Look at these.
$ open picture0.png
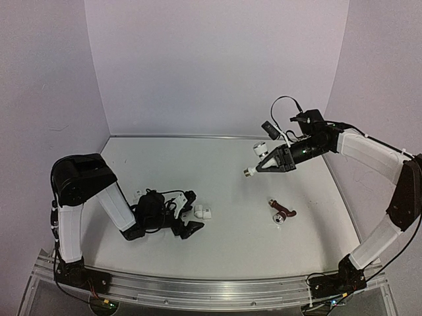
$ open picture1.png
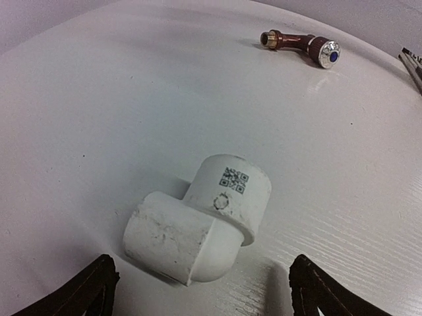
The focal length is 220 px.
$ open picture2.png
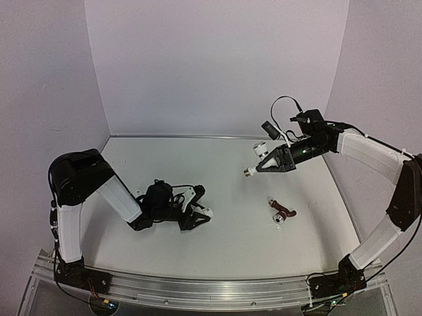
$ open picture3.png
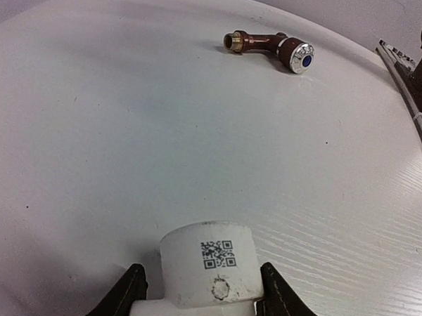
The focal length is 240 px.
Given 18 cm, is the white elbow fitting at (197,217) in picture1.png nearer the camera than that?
yes
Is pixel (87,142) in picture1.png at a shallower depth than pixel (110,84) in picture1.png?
yes
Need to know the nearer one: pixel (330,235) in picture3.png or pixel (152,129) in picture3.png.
pixel (330,235) in picture3.png
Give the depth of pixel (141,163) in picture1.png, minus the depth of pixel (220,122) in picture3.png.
-4.4 cm
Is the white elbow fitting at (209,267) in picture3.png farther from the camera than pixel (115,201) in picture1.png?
no
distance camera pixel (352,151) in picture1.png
16.1 cm
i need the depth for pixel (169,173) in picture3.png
14.9 cm
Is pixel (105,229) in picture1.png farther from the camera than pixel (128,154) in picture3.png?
no
